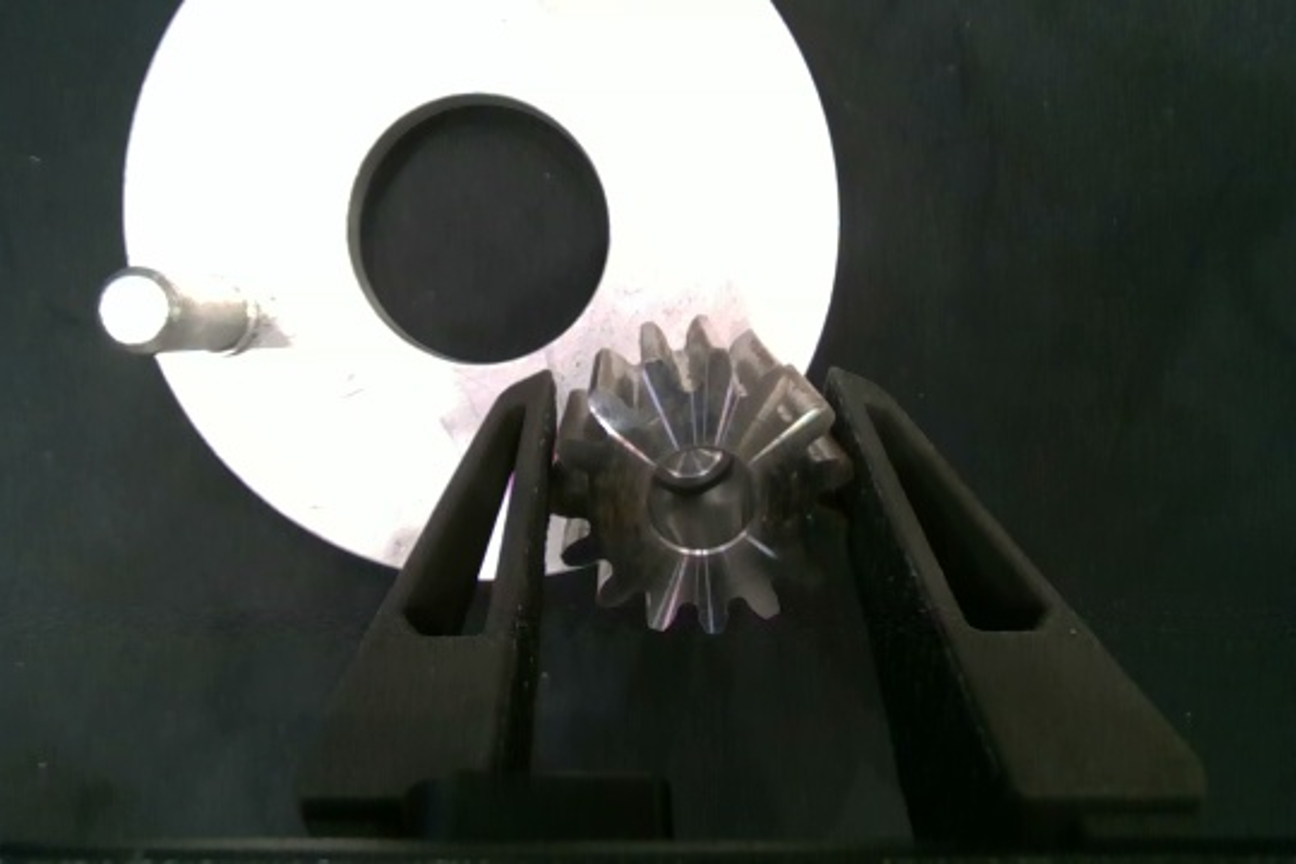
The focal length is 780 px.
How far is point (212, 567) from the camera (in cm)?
16.7
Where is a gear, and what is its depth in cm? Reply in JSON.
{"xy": [704, 459], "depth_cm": 10.3}
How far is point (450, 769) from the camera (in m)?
0.06
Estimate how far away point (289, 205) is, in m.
0.15
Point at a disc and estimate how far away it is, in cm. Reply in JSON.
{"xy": [286, 87], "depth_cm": 14.8}
